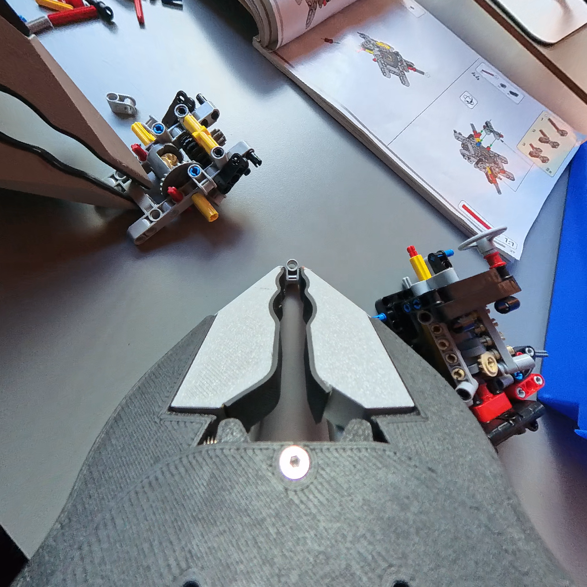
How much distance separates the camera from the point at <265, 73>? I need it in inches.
7.7 in
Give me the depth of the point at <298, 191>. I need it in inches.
6.9 in
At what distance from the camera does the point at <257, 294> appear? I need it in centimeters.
10.9 cm
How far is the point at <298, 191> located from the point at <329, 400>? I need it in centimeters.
14.7 cm
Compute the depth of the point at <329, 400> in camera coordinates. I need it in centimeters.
6.9 cm
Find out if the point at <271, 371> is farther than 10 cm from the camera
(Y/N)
N
